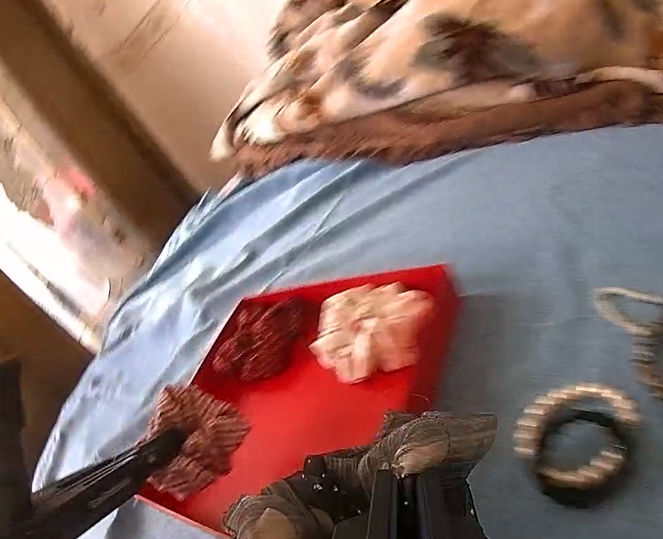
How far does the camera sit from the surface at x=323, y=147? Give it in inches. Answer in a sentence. It's about 27.4 in away.
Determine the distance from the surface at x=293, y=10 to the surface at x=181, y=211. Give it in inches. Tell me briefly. Just about 28.8 in.
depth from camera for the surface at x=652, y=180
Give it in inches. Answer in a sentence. It's roughly 12.5 in from the lens.
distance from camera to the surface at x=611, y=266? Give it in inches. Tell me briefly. Close to 10.8 in.
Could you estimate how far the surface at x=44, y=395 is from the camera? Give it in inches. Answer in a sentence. It's roughly 36.6 in from the lens.
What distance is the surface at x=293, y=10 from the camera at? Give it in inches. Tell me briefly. Around 31.8 in.
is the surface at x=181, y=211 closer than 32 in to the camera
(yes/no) No
